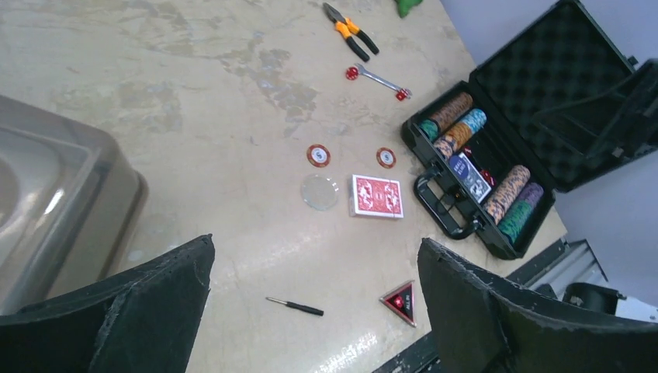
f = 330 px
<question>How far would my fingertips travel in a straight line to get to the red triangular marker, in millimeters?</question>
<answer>about 394mm</answer>
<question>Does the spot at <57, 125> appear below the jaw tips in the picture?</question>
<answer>no</answer>
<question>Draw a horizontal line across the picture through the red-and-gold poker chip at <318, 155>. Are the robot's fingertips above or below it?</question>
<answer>below</answer>
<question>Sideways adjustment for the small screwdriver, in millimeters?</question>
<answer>left by 25mm</answer>
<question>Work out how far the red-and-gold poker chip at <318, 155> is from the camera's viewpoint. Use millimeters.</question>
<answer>about 536mm</answer>
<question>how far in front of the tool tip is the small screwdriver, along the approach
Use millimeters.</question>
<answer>about 95mm</answer>
